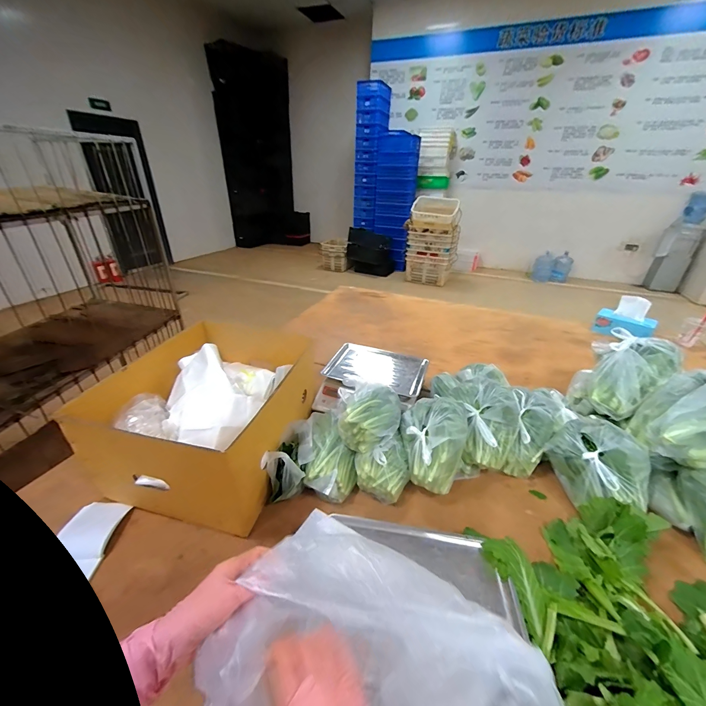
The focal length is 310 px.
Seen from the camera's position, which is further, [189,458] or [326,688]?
[189,458]

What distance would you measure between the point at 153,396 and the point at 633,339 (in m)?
1.504

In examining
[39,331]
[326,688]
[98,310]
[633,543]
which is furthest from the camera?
[98,310]

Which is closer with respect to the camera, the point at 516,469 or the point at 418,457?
the point at 418,457

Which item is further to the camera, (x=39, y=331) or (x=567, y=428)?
(x=39, y=331)

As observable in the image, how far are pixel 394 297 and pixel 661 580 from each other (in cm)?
169.1

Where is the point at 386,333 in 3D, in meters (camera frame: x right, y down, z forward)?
(0.176, -0.101, 1.641)

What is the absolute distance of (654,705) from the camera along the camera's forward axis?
0.401 meters

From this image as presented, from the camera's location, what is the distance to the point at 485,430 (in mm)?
812

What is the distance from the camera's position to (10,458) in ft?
5.420

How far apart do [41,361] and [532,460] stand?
2041mm

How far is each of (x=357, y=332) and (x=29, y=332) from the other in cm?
165.2

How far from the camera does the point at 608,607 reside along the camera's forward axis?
54.8 cm

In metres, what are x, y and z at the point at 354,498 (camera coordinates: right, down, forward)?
(0.003, 0.367, 0.791)

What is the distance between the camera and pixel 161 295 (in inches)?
85.16

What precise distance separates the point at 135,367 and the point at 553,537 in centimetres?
109.6

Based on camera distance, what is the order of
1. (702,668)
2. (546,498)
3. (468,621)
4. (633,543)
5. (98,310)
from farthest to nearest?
(98,310), (546,498), (633,543), (702,668), (468,621)

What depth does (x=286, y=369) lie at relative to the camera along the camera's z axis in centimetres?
78.0

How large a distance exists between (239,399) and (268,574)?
0.546 metres

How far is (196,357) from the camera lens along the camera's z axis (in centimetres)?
88.6

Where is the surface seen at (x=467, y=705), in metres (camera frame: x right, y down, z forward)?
(0.109, 0.336, 0.298)

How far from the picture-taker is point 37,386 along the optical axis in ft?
4.337

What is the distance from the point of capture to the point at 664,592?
622 mm
